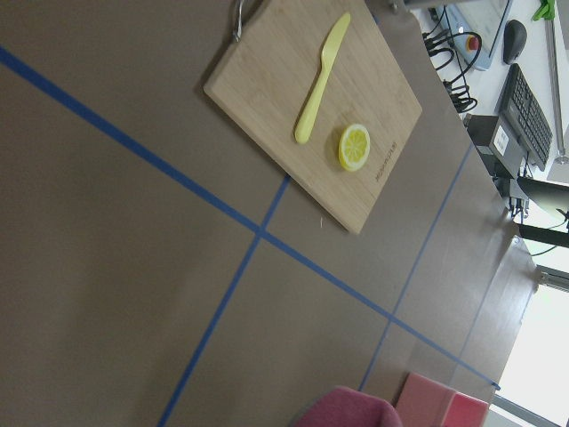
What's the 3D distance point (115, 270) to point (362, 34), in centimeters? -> 42.2
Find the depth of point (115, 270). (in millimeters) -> 402
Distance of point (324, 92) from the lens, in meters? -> 0.522
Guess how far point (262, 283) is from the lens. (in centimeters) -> 52.1
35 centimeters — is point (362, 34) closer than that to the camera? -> Nope
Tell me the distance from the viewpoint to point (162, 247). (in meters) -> 0.429
